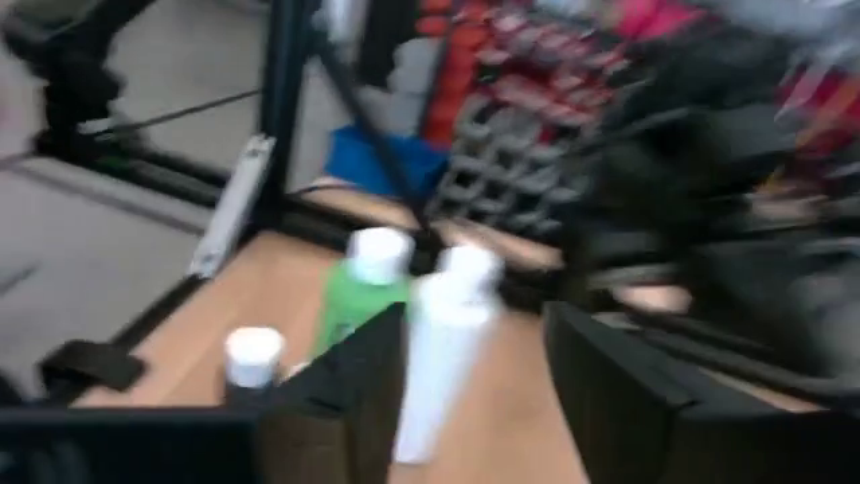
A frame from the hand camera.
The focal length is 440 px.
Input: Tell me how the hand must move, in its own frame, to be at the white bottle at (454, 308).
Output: Right 0.2 centimeters, down 6.4 centimeters, forward 12.1 centimeters
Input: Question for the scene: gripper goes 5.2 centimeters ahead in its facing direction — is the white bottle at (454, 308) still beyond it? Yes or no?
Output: Yes
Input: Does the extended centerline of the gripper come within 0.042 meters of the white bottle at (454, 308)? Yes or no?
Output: No
